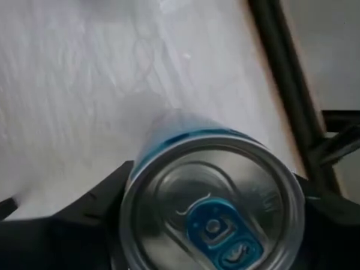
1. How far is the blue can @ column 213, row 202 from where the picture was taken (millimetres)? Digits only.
76
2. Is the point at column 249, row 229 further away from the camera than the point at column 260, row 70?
no
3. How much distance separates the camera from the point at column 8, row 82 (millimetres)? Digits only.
203
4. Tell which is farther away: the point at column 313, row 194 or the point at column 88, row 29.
point at column 88, row 29
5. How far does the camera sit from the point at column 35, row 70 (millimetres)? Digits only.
206
